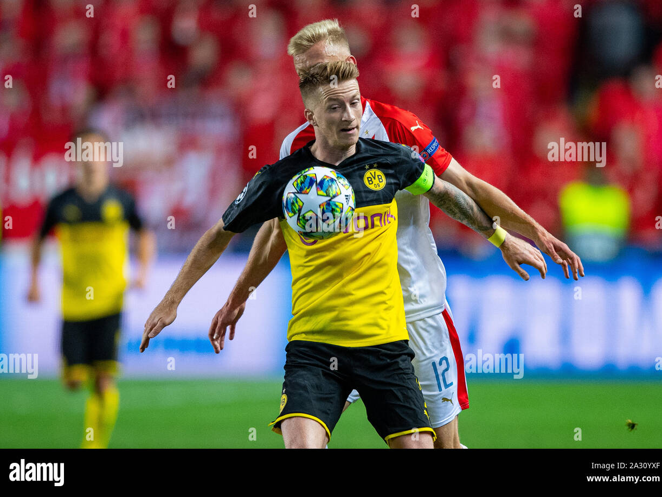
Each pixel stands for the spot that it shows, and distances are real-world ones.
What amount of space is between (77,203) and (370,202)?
7115mm

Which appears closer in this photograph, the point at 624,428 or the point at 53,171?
the point at 624,428

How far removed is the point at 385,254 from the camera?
22.6 ft

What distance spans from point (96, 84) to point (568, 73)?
18.7 ft

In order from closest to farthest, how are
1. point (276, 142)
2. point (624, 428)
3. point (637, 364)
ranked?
point (624, 428), point (637, 364), point (276, 142)

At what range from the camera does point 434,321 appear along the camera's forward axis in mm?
8101

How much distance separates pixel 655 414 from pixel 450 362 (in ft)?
17.6

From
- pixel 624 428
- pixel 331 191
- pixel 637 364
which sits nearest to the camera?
pixel 331 191

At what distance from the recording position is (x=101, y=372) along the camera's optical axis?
41.6 feet

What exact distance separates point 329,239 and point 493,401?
816 cm

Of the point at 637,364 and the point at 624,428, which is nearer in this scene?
the point at 624,428

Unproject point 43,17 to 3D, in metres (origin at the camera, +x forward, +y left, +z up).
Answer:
(22.10, 3.73, 2.99)

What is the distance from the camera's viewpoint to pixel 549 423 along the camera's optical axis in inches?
500

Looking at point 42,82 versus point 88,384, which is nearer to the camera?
point 88,384

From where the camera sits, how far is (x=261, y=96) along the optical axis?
19314 millimetres

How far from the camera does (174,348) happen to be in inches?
623

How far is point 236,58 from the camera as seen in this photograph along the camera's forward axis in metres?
20.6

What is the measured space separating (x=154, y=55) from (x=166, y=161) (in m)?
2.50

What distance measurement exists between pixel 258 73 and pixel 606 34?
13.6 ft

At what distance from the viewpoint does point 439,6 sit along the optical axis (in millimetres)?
20607

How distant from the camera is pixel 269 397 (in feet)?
49.9

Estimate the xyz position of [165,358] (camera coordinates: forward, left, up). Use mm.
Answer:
(15964, 1547, -1032)

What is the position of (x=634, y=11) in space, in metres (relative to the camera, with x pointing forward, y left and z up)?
(20.23, -3.60, 2.81)
